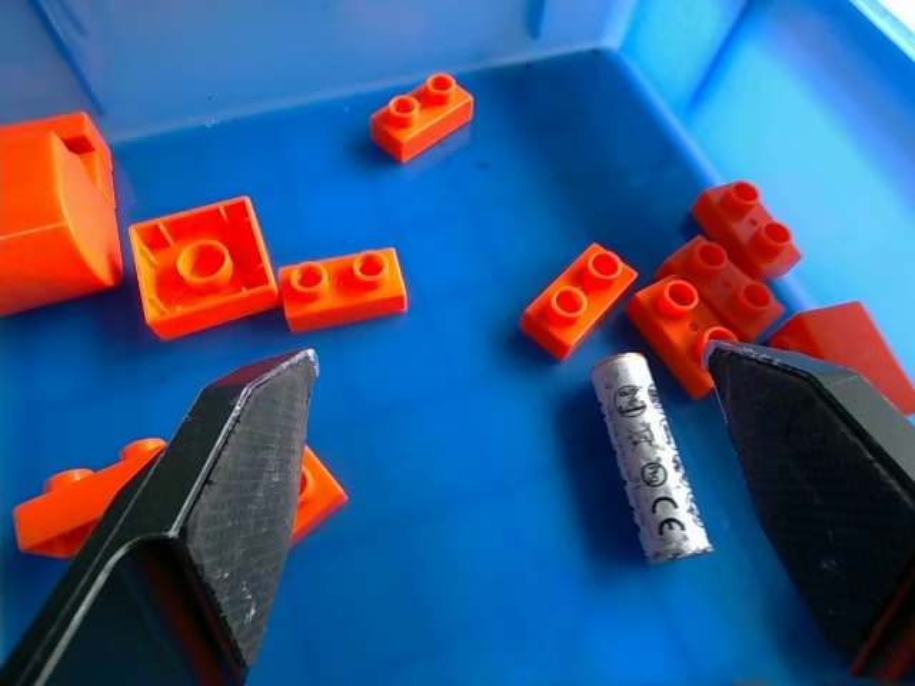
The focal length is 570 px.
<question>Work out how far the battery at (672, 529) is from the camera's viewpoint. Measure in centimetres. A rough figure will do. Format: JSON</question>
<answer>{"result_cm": 12}</answer>
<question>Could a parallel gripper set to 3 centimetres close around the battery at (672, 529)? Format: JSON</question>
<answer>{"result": true}</answer>
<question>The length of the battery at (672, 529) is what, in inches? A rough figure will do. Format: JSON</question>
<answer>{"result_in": 2}</answer>
